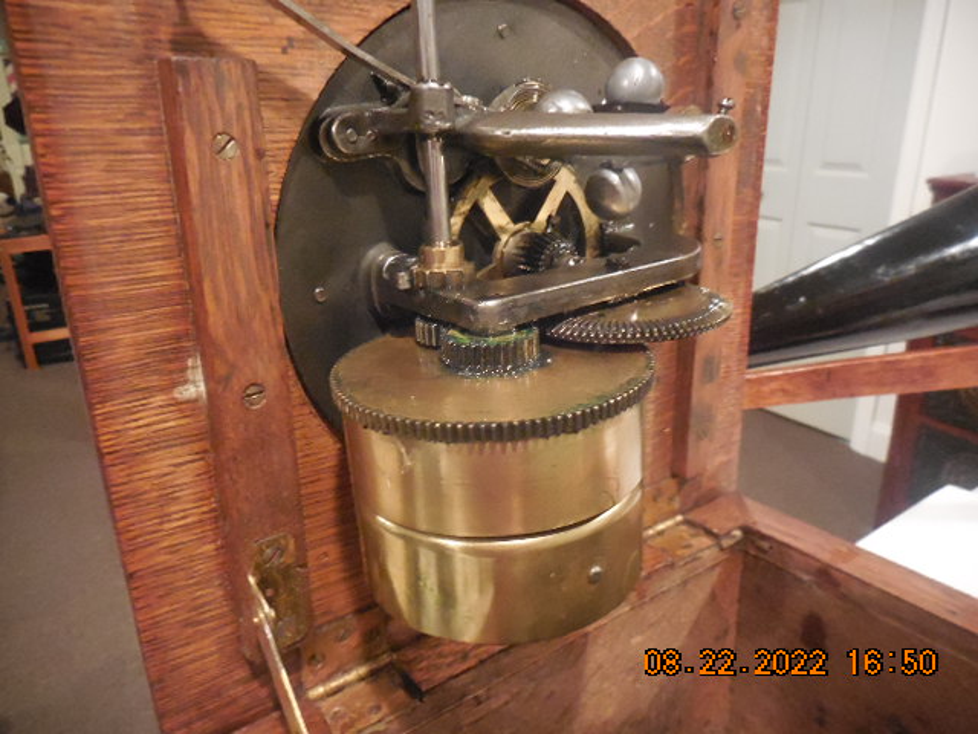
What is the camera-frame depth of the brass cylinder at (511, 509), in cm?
21.0
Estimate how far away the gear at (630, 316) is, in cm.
22.8
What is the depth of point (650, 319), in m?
0.226
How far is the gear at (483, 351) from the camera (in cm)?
19.8
